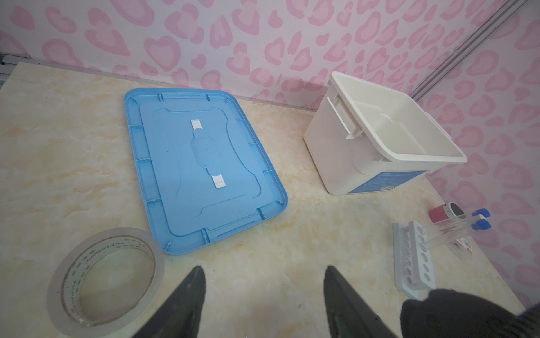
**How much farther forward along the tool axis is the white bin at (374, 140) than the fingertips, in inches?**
Approximately 10 in.

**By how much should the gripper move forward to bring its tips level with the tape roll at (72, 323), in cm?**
Approximately 4 cm.

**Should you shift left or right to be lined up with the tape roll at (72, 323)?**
Left.

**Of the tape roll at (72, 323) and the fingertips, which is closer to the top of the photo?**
The fingertips.

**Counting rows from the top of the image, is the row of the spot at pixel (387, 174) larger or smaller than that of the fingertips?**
Smaller.

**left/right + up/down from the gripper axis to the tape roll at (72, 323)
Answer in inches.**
Left by 7 in / down by 4 in.

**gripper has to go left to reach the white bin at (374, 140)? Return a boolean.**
False

